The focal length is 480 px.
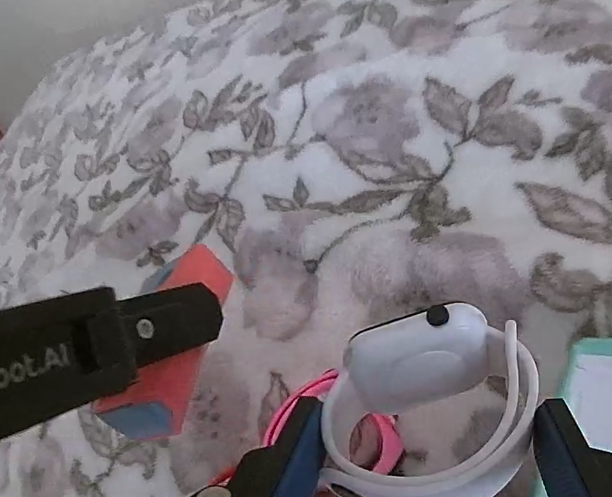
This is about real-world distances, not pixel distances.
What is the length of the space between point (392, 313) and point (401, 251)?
0.028m

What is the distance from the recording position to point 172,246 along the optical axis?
299mm

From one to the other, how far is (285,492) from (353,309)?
0.138m

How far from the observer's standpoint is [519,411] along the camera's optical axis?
0.106m

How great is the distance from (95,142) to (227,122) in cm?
19.8

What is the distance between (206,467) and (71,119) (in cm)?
47.0

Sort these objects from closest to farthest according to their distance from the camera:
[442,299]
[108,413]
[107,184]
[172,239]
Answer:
1. [108,413]
2. [442,299]
3. [172,239]
4. [107,184]

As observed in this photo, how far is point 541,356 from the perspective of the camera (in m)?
0.164

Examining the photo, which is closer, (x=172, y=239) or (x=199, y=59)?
(x=172, y=239)

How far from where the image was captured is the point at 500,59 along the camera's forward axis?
24.4 centimetres

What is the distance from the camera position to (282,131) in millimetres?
297

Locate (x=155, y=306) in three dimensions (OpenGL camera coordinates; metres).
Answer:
(-0.044, -0.016, -0.132)

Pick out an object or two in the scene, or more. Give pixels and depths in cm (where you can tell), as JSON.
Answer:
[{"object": "white smartwatch", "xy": [425, 364], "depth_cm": 11.8}, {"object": "pink band", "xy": [364, 449]}]

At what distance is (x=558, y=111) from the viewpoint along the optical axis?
207 mm

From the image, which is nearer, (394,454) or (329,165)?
(394,454)

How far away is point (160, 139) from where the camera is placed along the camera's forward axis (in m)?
0.374

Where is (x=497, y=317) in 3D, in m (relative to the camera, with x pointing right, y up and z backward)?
(0.076, -0.027, -0.178)

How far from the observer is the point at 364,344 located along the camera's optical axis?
118mm
